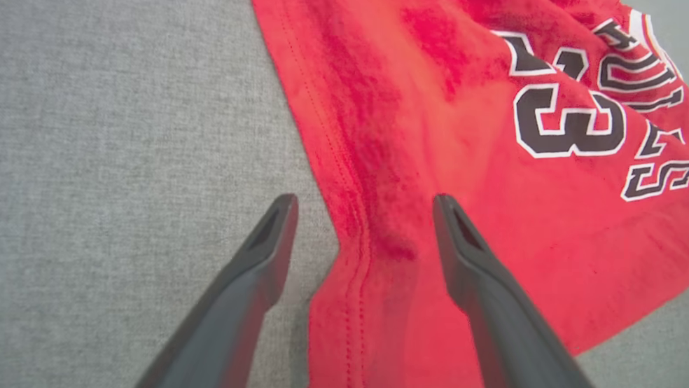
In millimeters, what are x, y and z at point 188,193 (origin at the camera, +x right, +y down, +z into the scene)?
(-64, 0, 142)

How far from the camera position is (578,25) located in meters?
0.202

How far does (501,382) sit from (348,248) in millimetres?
99

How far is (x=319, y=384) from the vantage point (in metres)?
0.138

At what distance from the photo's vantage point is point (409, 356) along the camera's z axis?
154 mm

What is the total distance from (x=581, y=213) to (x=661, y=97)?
0.345 ft

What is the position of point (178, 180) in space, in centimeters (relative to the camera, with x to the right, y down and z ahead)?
(-6.8, -0.6, 14.2)

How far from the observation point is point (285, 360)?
5.56 inches

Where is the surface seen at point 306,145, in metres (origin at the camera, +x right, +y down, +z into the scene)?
(-0.018, -0.023, 0.161)

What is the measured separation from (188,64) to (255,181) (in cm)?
6.3

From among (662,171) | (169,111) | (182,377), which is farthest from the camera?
(662,171)

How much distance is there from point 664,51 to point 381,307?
378 mm

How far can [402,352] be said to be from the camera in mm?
153

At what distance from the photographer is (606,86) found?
0.219m

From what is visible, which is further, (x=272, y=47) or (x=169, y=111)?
(x=272, y=47)

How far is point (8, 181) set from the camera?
0.411ft

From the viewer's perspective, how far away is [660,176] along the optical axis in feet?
0.734

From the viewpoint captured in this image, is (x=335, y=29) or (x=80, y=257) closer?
(x=80, y=257)

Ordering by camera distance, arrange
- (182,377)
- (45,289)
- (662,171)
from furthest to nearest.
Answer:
1. (662,171)
2. (45,289)
3. (182,377)

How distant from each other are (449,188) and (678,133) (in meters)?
0.209

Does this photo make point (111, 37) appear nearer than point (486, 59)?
Yes

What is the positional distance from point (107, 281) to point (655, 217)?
1.011 feet

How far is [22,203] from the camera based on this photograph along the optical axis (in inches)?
4.91
